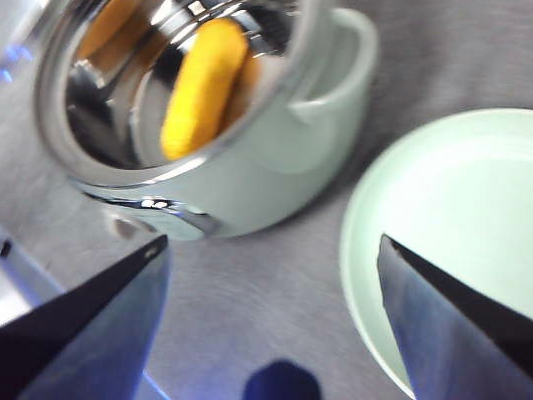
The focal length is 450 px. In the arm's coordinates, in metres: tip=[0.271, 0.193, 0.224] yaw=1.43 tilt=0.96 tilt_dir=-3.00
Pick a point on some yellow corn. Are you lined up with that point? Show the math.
Yellow corn: pixel (203, 86)
Where the gripper would land if it went straight down: (379, 341)
Error right in the picture ≈ -0.105 m
Error up in the picture ≈ 0.183 m
Picture right, in the arm's axes = (cos(yaw), sin(yaw)) = (cos(1.43), sin(1.43)) = (0.140, 0.990)
Picture up, in the arm's axes = (-sin(yaw), cos(yaw)) = (-0.990, 0.140)
Move = error right · picture right + error up · picture up = -0.105 · (0.140, 0.990) + 0.183 · (-0.990, 0.140) = (-0.196, -0.078) m
New position = tip + move = (0.271, 0.193) + (-0.196, -0.078) = (0.075, 0.115) m
Distance to move = √((-0.196)² + (-0.078)²) = 0.211 m
Lined up (within 0.02 m)? 0.211 ≥ 0.02, so no
